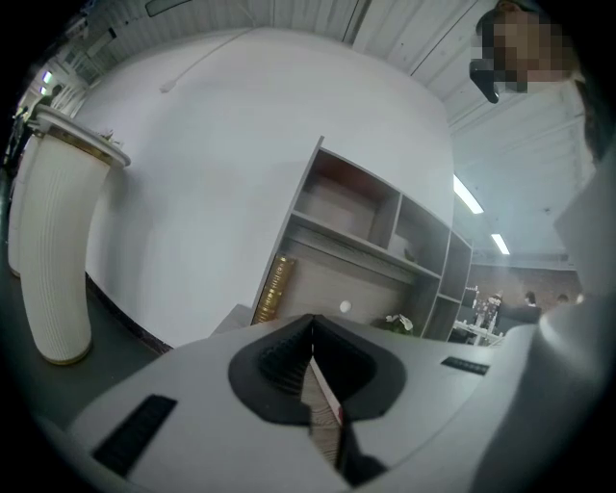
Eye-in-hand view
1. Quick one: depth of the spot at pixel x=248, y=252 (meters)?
It's roughly 0.470 m from the lens.
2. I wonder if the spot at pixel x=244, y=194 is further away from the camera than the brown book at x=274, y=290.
yes
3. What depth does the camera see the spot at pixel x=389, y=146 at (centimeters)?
Maybe 58.5 cm.
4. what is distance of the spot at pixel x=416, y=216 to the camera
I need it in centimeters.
Looks like 50.3 cm.
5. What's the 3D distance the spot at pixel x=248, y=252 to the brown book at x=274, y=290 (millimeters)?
Just about 207 mm.
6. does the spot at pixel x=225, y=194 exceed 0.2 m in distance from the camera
yes
